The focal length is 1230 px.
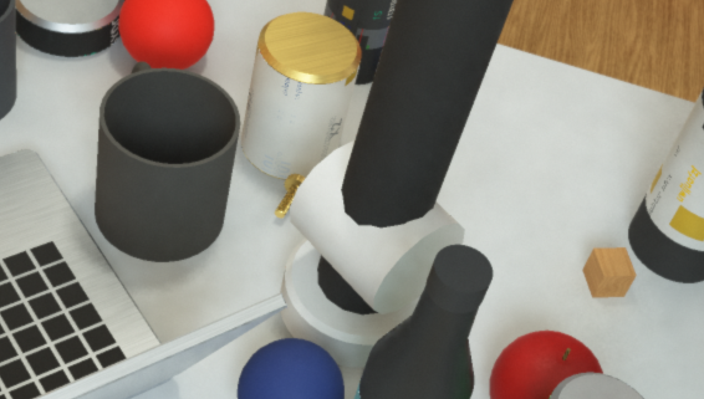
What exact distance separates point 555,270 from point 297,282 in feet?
0.697

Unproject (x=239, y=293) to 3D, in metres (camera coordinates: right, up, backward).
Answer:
(-0.077, -0.065, -0.855)

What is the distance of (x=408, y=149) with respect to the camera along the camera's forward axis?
2.306ft

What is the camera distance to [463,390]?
2.144ft

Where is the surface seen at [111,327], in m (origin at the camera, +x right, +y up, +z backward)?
(-0.155, -0.083, -0.804)

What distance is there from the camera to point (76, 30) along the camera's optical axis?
0.950m

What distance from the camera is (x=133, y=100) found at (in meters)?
0.853

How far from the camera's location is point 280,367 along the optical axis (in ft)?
2.440

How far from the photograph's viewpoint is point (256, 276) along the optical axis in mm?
867

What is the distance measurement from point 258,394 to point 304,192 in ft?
0.426

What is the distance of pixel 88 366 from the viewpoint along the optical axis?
2.562ft

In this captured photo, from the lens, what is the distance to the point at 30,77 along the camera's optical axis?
3.125ft

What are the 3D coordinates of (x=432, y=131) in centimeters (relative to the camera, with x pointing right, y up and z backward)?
(4.5, 3.9, -69.3)

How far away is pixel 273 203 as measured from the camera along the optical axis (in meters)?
0.914
